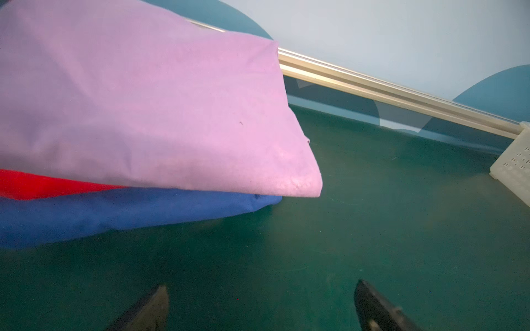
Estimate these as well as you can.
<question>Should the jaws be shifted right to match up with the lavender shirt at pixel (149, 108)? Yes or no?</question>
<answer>no</answer>
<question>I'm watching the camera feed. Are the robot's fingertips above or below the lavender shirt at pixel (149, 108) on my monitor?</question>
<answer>below</answer>
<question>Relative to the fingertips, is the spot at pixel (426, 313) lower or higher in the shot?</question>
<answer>lower</answer>
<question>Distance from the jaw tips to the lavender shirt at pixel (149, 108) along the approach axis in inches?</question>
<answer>about 2.7 inches</answer>
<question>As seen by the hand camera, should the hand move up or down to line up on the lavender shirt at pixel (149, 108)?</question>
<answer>up</answer>
